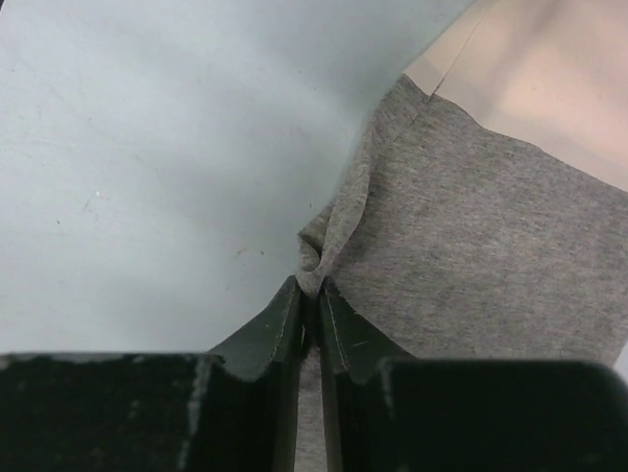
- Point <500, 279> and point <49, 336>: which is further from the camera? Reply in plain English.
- Point <500, 279> sits farther back.
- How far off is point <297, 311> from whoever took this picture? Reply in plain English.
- It's roughly 4.7 inches from the lens.
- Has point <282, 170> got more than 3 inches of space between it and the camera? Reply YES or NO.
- YES
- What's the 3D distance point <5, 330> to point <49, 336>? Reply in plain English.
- 0.5 inches or so.
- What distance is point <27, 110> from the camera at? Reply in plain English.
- The camera is 4.8 inches from point <27, 110>.
